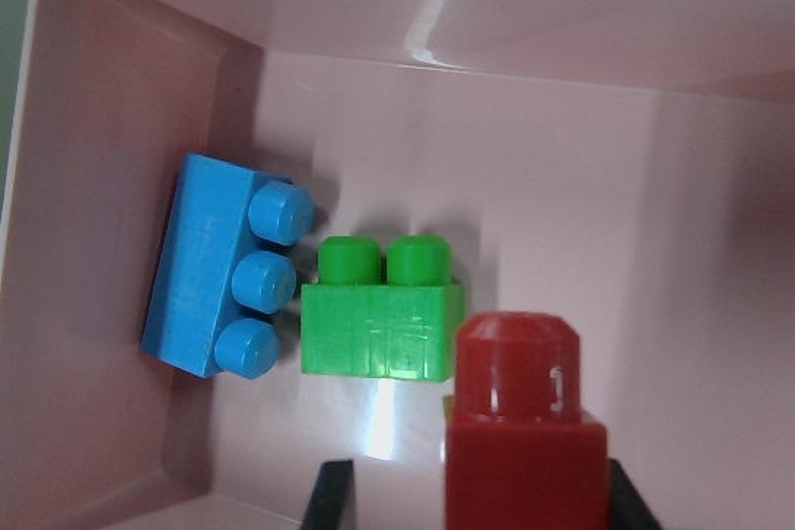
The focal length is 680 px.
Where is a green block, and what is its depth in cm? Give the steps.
Pixel: (365, 330)
Edge pixels: (302, 308), (464, 308)
Span in the image = 464 - 302 = 162 px
Real span ≈ 6.8 cm
Distance from the camera = focal length × real span / span in the image = 680 × 6.8 / 162 = 28.5 cm
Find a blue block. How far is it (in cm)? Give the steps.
Pixel: (226, 276)
Edge pixels: (200, 376), (253, 171)
Span in the image = √((253 - 200)² + (376 - 171)²) = 212 px
Real span ≈ 9.5 cm
Distance from the camera = focal length × real span / span in the image = 680 × 9.5 / 212 = 30.5 cm
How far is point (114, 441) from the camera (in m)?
0.316
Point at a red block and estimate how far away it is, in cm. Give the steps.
Pixel: (527, 476)
Edge pixels: (447, 456), (606, 456)
Span in the image = 606 - 447 = 159 px
Real span ≈ 3.2 cm
Distance from the camera = focal length × real span / span in the image = 680 × 3.2 / 159 = 13.7 cm
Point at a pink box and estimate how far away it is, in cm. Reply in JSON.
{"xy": [641, 148], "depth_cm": 27.5}
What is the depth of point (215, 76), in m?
0.336
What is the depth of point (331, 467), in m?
0.152
